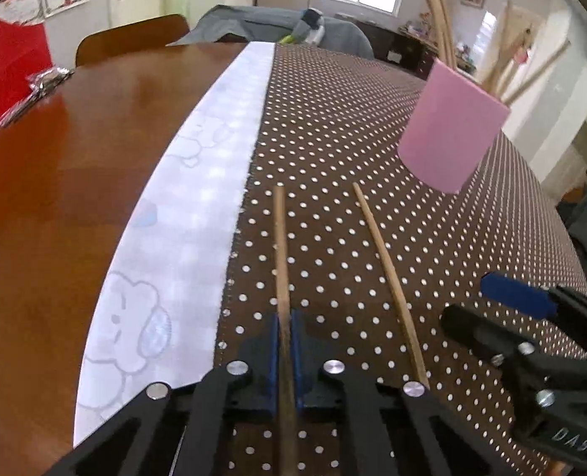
Q1. does point <437, 365> sit closer to the lens than point <107, 123> does
(yes/no)
A1. Yes

Q2. does point <246, 435> sit closer to the lens than point <255, 235> does
(yes/no)
A2. Yes

Q3. does point <341, 244> sit closer to the lens than point <91, 360> does
(yes/no)
A3. No

Q4. What's the distance between point <107, 123> and point <246, 435>? (Unit: millimetres)
A4. ~314 mm

Q5. Say the depth of point <134, 391>. (Unit: millimetres)
A5. ~89 mm

